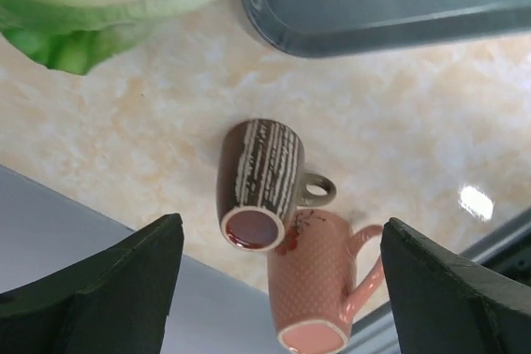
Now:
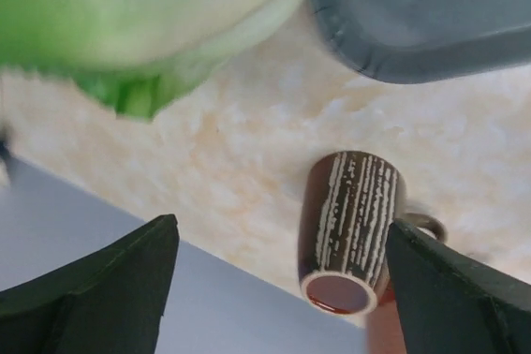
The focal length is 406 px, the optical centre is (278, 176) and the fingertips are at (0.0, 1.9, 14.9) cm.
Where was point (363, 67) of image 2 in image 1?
[277, 43]
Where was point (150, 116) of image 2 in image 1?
[83, 73]
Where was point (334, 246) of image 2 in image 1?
[251, 187]
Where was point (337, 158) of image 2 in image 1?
[250, 124]
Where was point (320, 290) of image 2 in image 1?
[238, 225]
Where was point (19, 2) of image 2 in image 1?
out of view
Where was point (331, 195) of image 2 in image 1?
[246, 150]
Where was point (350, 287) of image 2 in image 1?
[264, 221]
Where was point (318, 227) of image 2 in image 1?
[237, 173]
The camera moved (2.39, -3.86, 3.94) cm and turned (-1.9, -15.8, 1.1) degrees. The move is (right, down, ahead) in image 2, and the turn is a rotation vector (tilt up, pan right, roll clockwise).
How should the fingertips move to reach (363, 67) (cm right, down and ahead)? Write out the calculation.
In image 1: (277, 43)
Lens distortion: small
Without the rotation = (277, 43) rotated by (1.9, 15.8, -1.1) degrees = (390, 21)
Shift in y = 21 - 67 = -46 px
Pixels from centre = 21 - 176 = -155 px
Depth = (focal length · move down - pixels from centre · move ahead) / shift = (406 · (-3.86) - (-155) · 3.94) / (-46) = (-1567.16 - (-610.7)) / (-46) = -956.46 / (-46) = 20.8 cm
Right of the camera = (x - centre x) · depth / focal length = (363 - 278) · 20.8 / 406 = 4.4 cm
Down from the camera = (y - centre y) · depth / focal length = (67 - 176) · 20.8 / 406 = -5.6 cm
From the fingertips = (right, down, depth) - fingertips = (4.4, -5.6, 20.8) - (0.0, 1.9, 14.9) = (4.4, -7.5, 5.9) cm
Between the fingers? no
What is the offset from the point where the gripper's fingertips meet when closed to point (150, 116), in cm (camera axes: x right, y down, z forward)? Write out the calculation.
In image 1: (83, 73)
Lens distortion: small
Without the rotation = (83, 73) rotated by (1.9, 15.8, -1.1) degrees = (205, 70)
Shift in x = 205 - 150 = 55 px
Pixels from centre = 205 - 278 = -73 px
Depth = (focal length · move right - pixels from centre · move ahead) / shift = (406 · 2.39 - (-73) · 3.94) / 55 = (970.34 - (-287.62)) / 55 = 1257.96 / 55 = 22.9 cm
Right of the camera = (x - centre x) · depth / focal length = (150 - 278) · 22.9 / 406 = -7.2 cm
Down from the camera = (y - centre y) · depth / focal length = (116 - 176) · 22.9 / 406 = -3.4 cm
From the fingertips = (right, down, depth) - fingertips = (-7.2, -3.4, 22.9) - (0.0, 1.9, 14.9) = (-7.2, -5.3, 8.0) cm
Between the fingers? no
